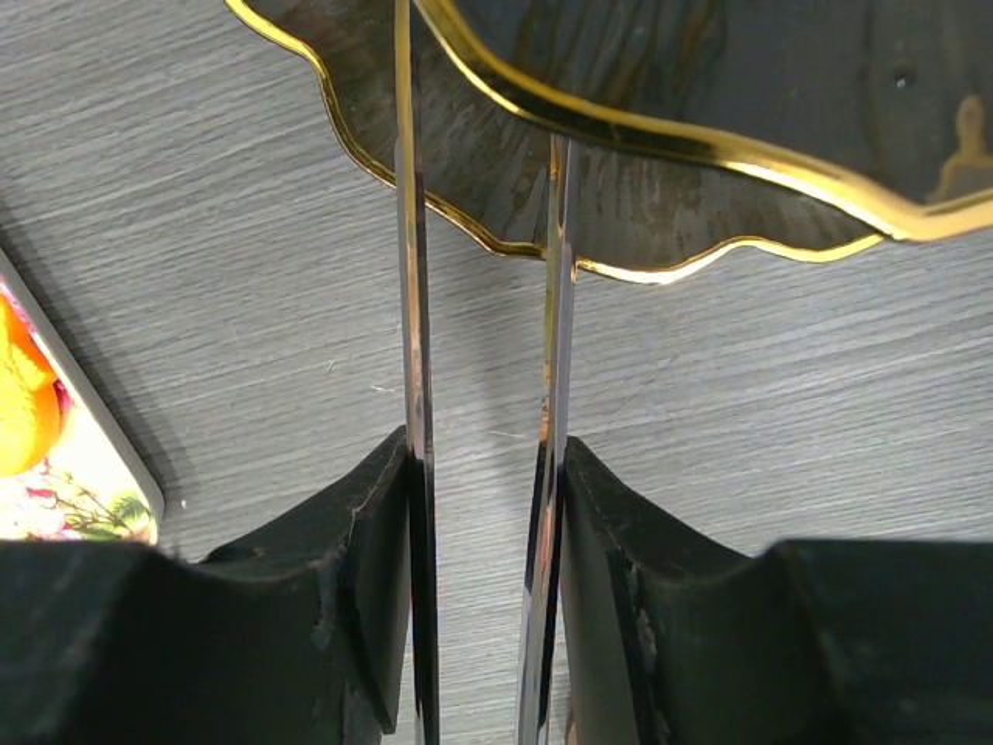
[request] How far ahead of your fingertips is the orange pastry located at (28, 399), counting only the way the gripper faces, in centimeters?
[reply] 4.0 centimeters
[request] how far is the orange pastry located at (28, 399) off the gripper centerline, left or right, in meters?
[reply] Left by 0.156 meters
